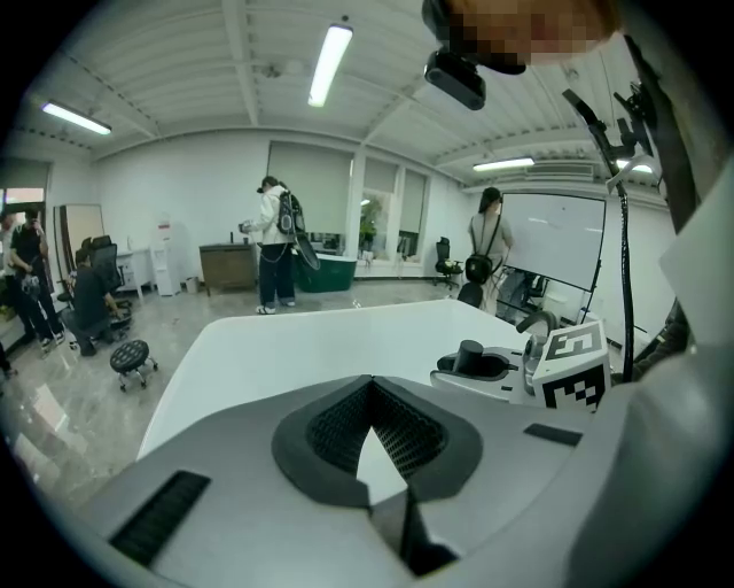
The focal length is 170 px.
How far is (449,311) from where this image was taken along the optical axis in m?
1.097

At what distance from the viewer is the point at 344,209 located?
10.741 feet

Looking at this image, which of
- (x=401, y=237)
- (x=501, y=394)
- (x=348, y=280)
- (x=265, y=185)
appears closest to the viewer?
(x=501, y=394)

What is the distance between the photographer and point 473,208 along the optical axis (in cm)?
432.6

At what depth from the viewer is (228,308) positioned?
72.30 inches

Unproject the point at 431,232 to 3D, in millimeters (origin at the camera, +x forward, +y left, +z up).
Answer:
(4118, -1572, 1472)

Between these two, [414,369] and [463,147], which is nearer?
[414,369]

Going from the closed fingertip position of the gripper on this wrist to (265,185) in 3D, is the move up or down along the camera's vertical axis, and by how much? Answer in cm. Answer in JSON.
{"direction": "up", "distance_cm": 122.0}

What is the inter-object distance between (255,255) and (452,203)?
4.729 m

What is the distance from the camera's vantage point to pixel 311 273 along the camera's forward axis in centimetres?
258.6

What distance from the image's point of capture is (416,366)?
0.879 m

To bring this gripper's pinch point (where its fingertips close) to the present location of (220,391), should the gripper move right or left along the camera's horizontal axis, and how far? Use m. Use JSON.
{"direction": "left", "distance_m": 0.434}

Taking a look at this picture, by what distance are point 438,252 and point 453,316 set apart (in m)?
3.419

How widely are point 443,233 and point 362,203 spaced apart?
2302mm

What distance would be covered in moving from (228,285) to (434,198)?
15.164ft

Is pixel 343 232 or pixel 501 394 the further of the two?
pixel 343 232

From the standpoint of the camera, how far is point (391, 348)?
860mm

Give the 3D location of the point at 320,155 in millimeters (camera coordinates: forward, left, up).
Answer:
(2709, 917, 2539)

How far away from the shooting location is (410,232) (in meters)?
4.017

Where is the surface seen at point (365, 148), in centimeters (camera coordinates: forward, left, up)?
(289.0, 8.3, 283.4)

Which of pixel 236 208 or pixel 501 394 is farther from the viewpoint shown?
pixel 236 208

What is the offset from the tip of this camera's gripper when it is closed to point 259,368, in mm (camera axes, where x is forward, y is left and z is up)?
(424, 403, -225)

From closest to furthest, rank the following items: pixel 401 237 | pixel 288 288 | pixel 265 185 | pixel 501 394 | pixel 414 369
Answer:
pixel 501 394 → pixel 414 369 → pixel 265 185 → pixel 288 288 → pixel 401 237

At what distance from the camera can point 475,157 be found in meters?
2.514

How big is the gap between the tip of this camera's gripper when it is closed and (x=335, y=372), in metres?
0.664

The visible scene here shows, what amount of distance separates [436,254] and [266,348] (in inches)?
178.77

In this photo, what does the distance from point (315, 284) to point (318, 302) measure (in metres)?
0.426
